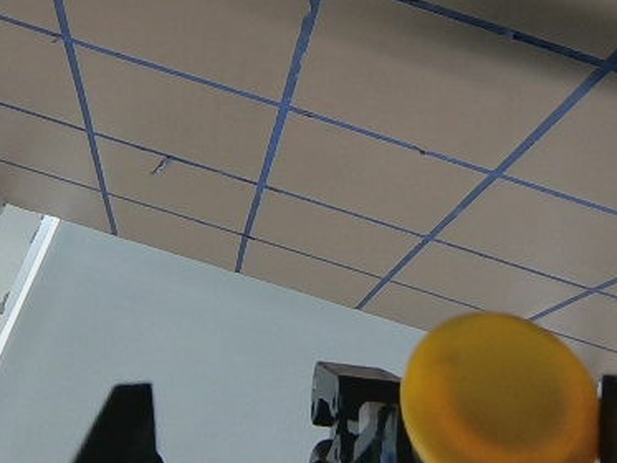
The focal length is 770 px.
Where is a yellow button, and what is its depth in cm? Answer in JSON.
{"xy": [498, 397], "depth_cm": 14.1}
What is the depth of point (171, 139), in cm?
97.9
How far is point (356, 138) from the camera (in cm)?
84.1
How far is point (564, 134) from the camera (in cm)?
72.3
